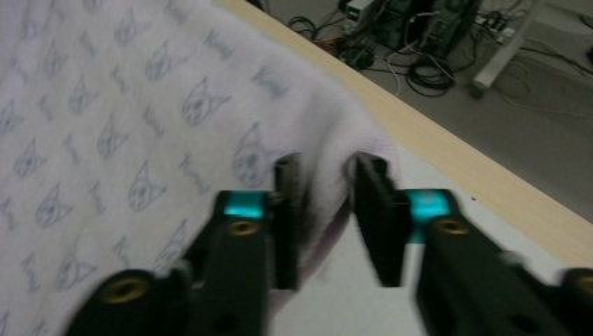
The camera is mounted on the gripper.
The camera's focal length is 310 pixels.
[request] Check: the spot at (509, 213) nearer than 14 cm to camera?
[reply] No
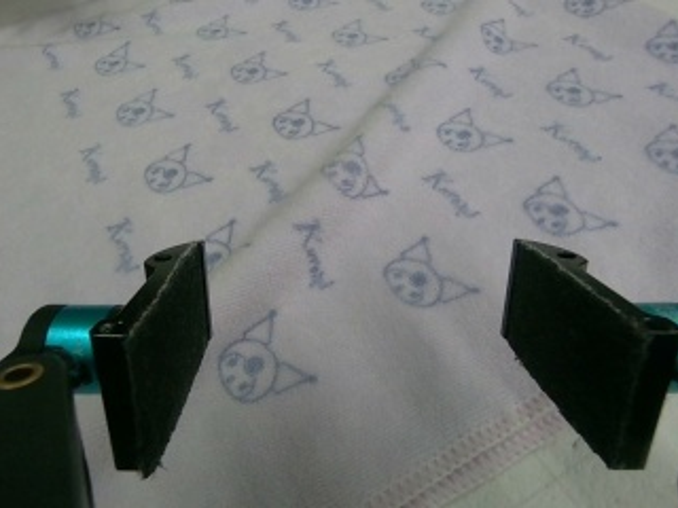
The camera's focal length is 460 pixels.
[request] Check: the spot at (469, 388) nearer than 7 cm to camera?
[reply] No
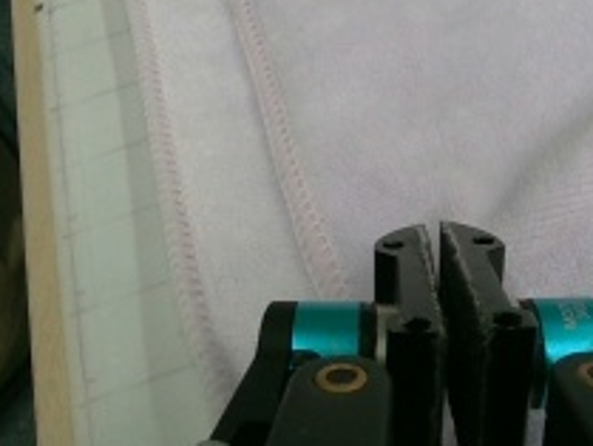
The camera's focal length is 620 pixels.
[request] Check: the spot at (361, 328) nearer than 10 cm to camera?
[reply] Yes
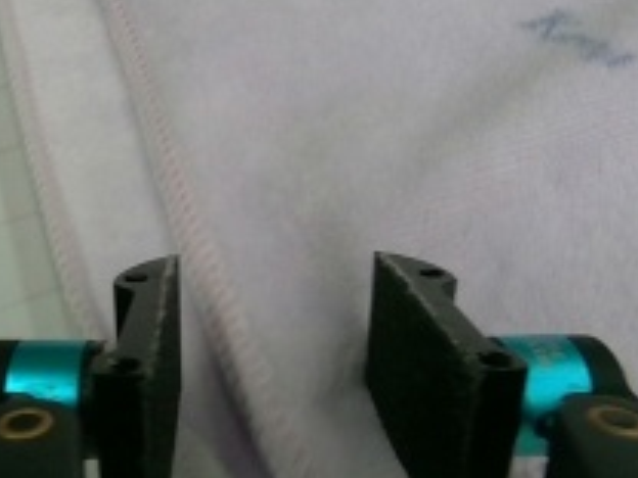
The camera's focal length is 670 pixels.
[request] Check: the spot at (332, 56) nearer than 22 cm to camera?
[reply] Yes
